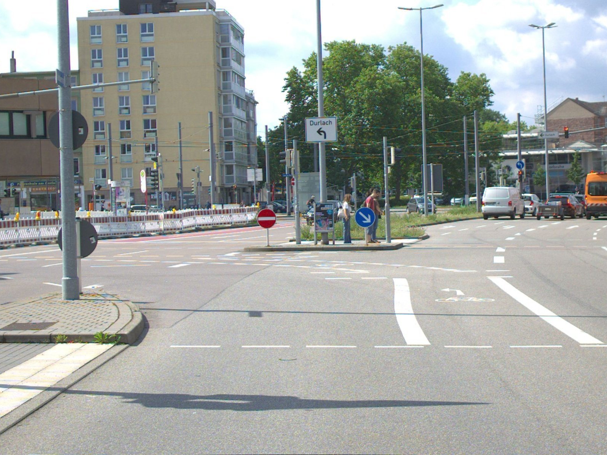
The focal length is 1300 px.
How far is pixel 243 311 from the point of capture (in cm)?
1811

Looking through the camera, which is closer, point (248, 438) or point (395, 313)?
point (248, 438)

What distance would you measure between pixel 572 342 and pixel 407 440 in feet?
20.0

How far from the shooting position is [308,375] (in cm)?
1162

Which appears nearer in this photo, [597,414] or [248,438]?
[248,438]

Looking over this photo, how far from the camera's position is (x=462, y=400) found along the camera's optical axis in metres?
10.1

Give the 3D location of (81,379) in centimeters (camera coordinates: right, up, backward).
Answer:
(-189, -129, -1110)

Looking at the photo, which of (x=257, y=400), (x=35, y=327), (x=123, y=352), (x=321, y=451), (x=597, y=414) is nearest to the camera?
(x=321, y=451)

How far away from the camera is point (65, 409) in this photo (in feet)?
31.8

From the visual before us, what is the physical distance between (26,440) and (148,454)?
3.11 ft

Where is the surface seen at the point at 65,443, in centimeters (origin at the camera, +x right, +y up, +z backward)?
(-152, -137, -830)

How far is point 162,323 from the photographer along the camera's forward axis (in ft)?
53.8

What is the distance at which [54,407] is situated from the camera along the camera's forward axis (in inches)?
382

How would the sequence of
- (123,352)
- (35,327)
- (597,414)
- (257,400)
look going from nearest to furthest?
1. (597,414)
2. (257,400)
3. (123,352)
4. (35,327)

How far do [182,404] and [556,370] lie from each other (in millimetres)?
3749

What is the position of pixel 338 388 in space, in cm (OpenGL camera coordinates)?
(29, -132, -1073)

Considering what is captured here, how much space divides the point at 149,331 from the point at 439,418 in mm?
6187

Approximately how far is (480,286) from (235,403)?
1320 cm

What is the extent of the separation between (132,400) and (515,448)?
132 inches

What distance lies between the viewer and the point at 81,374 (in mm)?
11429

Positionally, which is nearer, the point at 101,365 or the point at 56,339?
the point at 101,365

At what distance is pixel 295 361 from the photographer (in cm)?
1255

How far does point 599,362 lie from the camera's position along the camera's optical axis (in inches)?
485
